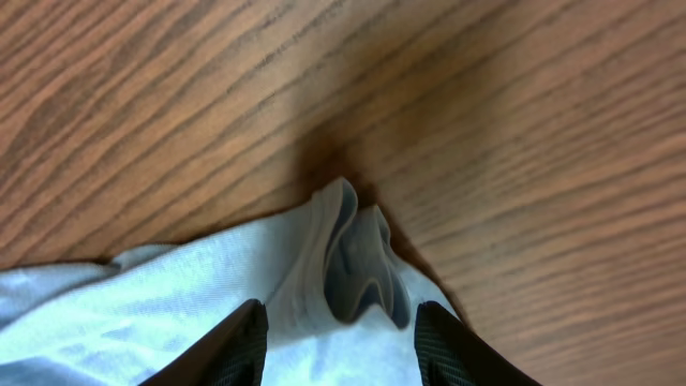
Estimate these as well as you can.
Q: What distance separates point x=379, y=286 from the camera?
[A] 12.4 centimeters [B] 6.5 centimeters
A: A
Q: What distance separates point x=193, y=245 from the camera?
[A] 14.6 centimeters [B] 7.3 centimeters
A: A
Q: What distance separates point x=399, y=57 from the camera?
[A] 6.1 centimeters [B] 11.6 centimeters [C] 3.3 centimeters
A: B
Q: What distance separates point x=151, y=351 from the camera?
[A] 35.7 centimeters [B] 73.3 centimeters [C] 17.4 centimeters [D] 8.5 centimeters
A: C
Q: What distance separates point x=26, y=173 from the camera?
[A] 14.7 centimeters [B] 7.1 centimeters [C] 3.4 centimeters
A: A
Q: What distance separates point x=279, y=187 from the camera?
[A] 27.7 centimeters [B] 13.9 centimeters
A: B
